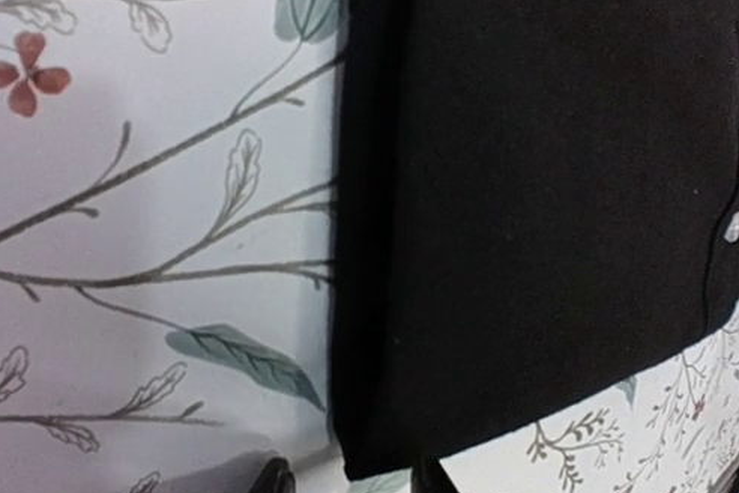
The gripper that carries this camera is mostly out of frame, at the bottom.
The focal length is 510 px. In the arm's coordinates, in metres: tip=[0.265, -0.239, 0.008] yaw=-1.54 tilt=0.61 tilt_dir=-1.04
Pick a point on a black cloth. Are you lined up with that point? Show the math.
Black cloth: pixel (564, 108)
Spot straight below the gripper: (335, 460)
Error right in the picture ≈ 0.057 m
Error up in the picture ≈ 0.073 m
Picture right, in the arm's axes = (cos(yaw), sin(yaw)) = (cos(-1.54), sin(-1.54)) = (0.031, -1.000)
Picture up, in the arm's axes = (-sin(yaw), cos(yaw)) = (1.000, 0.031)
Move = error right * picture right + error up * picture up = 0.057 * (0.031, -1.000) + 0.073 * (1.000, 0.031) = (0.075, -0.055) m
New position = tip + move = (0.265, -0.239) + (0.075, -0.055) = (0.340, -0.294) m
Length of the move = sqrt(0.075^2 + (-0.055)^2) = 0.093 m
Lined up (within 0.02 m)? 0.093 >= 0.02, so no
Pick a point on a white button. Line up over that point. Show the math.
White button: pixel (735, 229)
Spot straight below the gripper: (335, 460)
Error right in the picture ≈ 0.190 m
Error up in the picture ≈ 0.031 m
Picture right, in the arm's axes = (cos(yaw), sin(yaw)) = (cos(-1.54), sin(-1.54)) = (0.031, -1.000)
Picture up, in the arm's axes = (-sin(yaw), cos(yaw)) = (1.000, 0.031)
Move = error right * picture right + error up * picture up = 0.190 * (0.031, -1.000) + 0.031 * (1.000, 0.031) = (0.037, -0.189) m
New position = tip + move = (0.265, -0.239) + (0.037, -0.189) = (0.302, -0.428) m
Length of the move = sqrt(0.037^2 + (-0.189)^2) = 0.193 m
Lined up before moving (within 0.02 m)? 0.193 >= 0.02, so no
